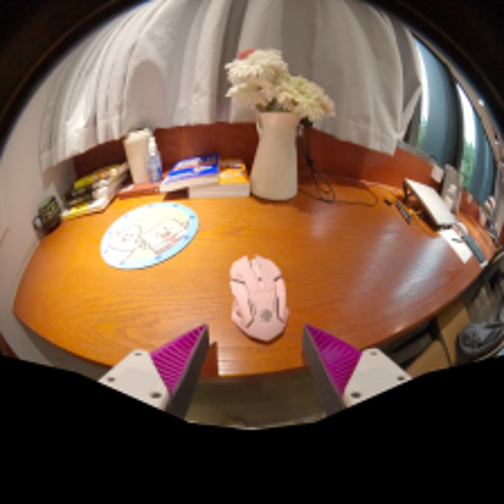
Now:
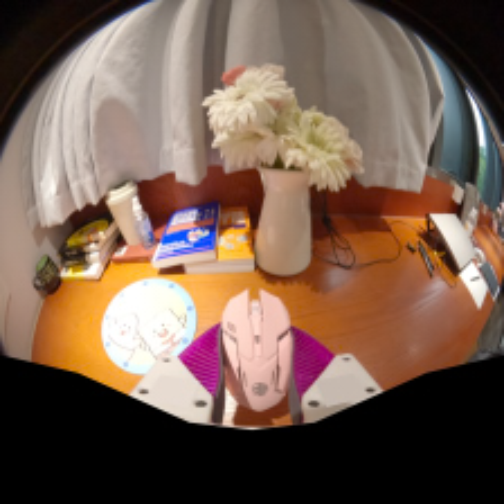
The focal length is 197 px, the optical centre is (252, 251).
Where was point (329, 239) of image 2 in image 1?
[314, 185]
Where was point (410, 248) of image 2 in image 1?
[387, 202]
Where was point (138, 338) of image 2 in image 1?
[139, 241]
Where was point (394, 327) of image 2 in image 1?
[377, 244]
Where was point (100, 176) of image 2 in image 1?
[125, 118]
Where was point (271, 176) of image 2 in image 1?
[267, 116]
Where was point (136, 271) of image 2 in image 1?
[141, 200]
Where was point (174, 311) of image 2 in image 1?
[177, 219]
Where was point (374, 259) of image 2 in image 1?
[353, 202]
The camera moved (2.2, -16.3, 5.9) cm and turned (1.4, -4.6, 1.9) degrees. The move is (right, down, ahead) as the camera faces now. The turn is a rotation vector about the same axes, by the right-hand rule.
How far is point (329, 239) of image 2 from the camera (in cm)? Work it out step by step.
Same point in image 1: (314, 185)
Lens distortion: too large to triangulate
Depth by eye ~ 49.2 cm
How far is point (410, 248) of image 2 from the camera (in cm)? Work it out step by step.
Same point in image 1: (387, 202)
Lens distortion: too large to triangulate
Depth by eye ~ 45.0 cm
